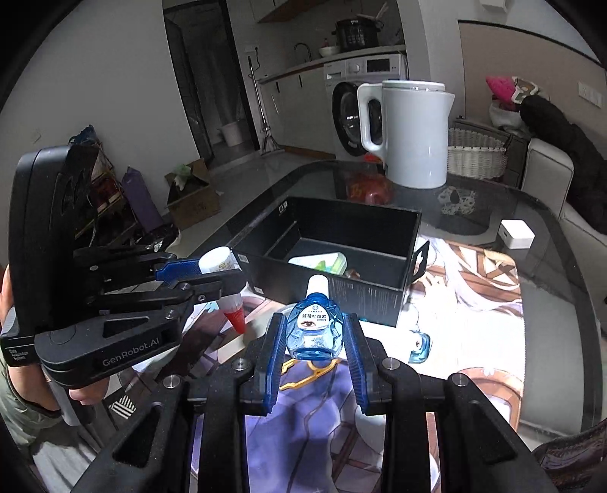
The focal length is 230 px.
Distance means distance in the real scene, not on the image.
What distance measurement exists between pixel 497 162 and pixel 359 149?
2.555 feet

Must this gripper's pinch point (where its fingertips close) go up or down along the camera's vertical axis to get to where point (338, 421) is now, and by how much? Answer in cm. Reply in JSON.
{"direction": "down", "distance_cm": 9.5}

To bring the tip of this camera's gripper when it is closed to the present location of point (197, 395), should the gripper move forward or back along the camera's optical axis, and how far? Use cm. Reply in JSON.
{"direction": "back", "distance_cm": 6.6}

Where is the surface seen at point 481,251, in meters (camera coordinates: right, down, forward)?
(0.238, -0.016, 0.269)

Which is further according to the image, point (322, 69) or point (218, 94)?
point (218, 94)

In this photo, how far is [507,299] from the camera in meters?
0.205

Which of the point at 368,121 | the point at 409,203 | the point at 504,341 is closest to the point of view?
the point at 504,341

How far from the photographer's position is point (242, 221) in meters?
0.450

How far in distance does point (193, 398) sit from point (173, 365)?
209 millimetres

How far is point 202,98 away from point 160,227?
8.544 ft

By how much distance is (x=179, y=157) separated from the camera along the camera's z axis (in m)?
1.393

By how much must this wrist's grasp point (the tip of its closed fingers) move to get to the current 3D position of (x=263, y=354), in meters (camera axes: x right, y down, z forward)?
(-0.021, 0.000, -0.044)

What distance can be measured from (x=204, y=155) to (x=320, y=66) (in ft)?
5.911

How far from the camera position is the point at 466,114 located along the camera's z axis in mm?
1039

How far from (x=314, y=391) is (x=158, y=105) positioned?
189.0cm

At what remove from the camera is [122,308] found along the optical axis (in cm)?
8.6

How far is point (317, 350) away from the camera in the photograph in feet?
0.353

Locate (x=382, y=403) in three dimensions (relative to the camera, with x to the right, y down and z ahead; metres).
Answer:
(0.022, 0.046, 0.064)

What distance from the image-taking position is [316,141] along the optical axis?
180.6 cm

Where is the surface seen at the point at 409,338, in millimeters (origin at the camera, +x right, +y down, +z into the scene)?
(83, 66, 185)

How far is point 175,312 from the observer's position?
0.326 ft

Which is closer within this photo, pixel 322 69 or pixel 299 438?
pixel 299 438

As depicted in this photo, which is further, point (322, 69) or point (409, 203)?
point (322, 69)

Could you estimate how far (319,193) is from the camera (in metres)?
0.467

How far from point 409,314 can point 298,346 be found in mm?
158

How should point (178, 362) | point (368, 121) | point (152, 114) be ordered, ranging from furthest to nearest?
point (152, 114), point (368, 121), point (178, 362)

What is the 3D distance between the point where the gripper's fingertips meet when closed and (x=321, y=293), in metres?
0.020
